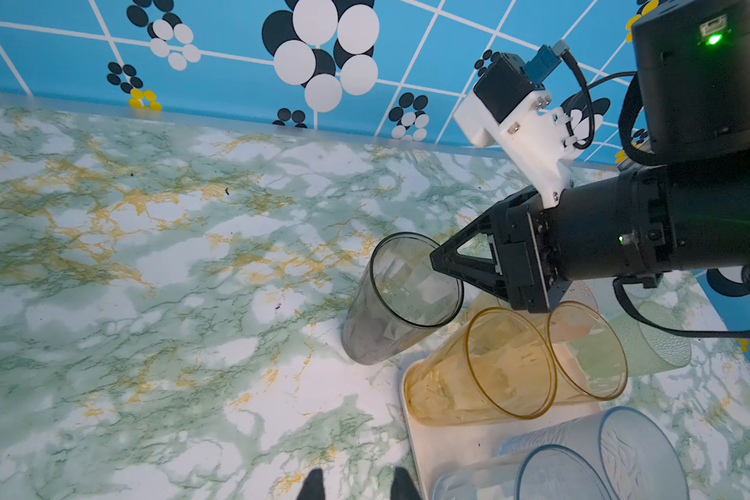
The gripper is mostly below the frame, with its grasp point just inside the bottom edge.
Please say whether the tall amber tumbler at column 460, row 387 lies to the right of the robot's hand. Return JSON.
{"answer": true}

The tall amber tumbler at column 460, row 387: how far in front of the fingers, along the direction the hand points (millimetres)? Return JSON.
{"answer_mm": 145}

